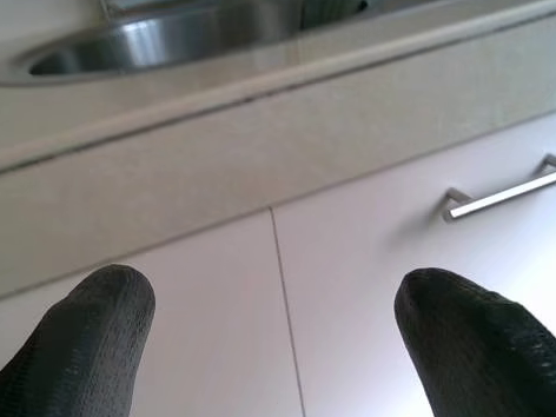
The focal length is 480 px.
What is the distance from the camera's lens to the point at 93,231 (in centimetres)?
26.3

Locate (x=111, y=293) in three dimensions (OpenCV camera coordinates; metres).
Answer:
(-0.030, 0.015, 0.082)

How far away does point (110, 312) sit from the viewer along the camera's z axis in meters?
0.08

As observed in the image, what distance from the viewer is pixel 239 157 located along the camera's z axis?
28.1 cm

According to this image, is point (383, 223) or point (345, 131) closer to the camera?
point (345, 131)

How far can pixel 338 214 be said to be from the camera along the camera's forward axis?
34.2 centimetres

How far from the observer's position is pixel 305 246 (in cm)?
34.3

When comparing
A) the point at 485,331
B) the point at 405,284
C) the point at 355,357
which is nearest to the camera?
the point at 485,331

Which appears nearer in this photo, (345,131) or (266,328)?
(345,131)

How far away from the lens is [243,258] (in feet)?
1.06

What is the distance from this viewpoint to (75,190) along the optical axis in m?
0.25

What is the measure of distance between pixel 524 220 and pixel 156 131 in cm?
33.4

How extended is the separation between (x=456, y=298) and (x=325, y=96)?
21.8cm

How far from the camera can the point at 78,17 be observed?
0.72 metres

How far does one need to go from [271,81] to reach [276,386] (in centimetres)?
25.8

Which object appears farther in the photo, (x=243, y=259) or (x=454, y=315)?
(x=243, y=259)

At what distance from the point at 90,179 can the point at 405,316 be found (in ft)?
0.65

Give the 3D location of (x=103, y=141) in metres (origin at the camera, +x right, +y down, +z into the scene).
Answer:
(-0.092, -0.035, 0.246)

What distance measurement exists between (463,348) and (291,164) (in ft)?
0.75

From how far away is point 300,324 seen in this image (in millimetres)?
379

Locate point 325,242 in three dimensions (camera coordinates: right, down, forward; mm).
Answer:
(34, 25, 349)

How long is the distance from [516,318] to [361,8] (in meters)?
0.52

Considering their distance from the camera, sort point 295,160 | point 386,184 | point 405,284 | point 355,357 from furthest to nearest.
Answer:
1. point 355,357
2. point 386,184
3. point 295,160
4. point 405,284
